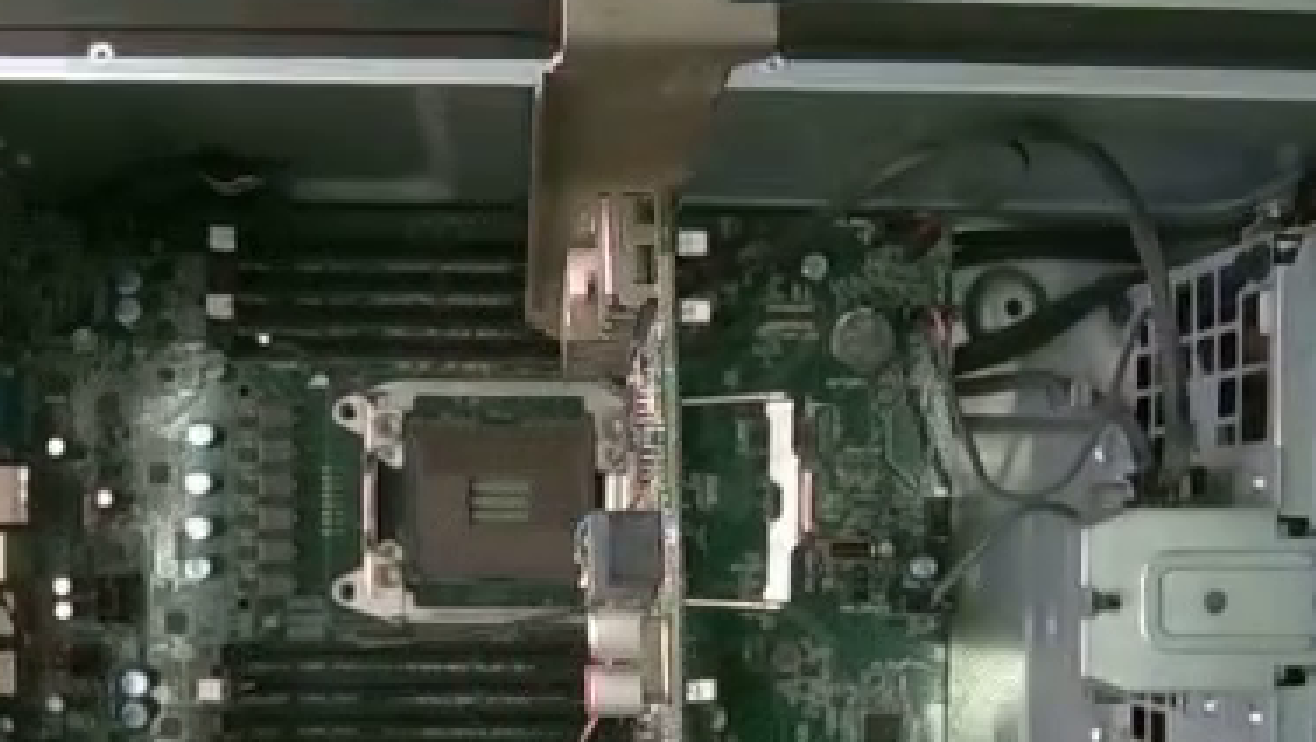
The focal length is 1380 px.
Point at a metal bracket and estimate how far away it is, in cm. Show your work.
Pixel: (1205, 603)
Endpoints: (1240, 509), (1240, 691)
Span in pixels = 691 - 509 = 182 px
Real span ≈ 4.8 cm
Depth = focal length × real span / span in pixels = 1380 × 4.8 / 182 = 36.4 cm
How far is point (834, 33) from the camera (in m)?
0.29
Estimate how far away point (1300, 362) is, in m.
0.36
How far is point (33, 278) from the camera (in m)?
0.43
